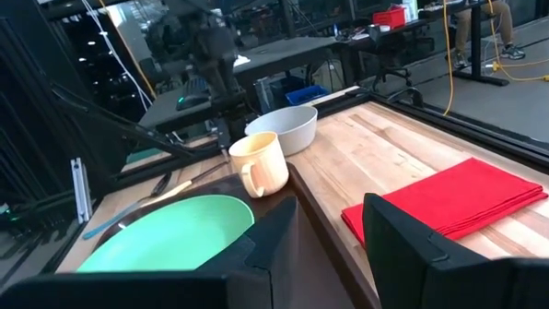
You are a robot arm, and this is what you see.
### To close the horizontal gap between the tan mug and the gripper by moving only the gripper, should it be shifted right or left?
left

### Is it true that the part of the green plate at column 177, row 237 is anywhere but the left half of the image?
no

